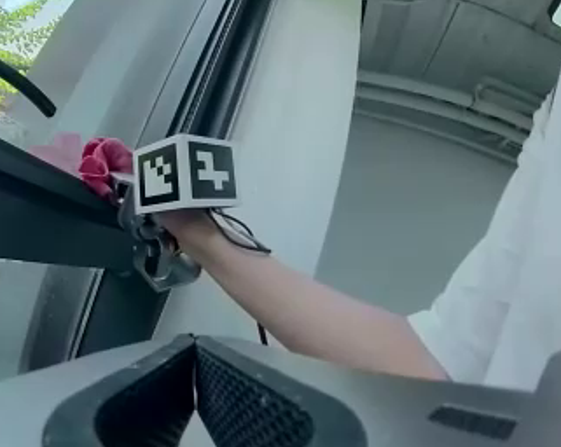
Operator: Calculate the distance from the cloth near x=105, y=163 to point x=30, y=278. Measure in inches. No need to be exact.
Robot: 16 in.
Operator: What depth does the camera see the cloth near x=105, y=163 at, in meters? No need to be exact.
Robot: 0.27 m.
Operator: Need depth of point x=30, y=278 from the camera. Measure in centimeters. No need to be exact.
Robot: 40 cm.
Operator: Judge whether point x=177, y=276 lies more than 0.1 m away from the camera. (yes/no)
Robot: Yes.
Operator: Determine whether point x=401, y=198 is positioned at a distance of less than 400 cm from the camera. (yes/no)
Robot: Yes.
